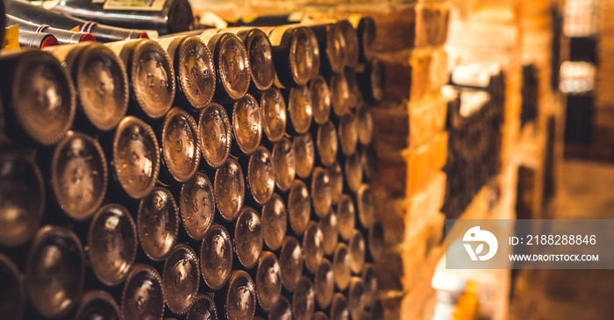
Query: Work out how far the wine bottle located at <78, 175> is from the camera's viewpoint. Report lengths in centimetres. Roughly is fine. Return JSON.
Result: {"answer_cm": 66}
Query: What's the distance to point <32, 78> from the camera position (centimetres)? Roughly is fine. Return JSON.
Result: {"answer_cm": 63}
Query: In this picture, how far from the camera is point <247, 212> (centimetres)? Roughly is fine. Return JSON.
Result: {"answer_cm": 84}
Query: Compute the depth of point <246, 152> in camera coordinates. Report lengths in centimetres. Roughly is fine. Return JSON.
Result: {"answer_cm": 83}
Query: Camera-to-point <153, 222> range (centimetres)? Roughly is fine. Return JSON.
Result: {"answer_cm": 72}
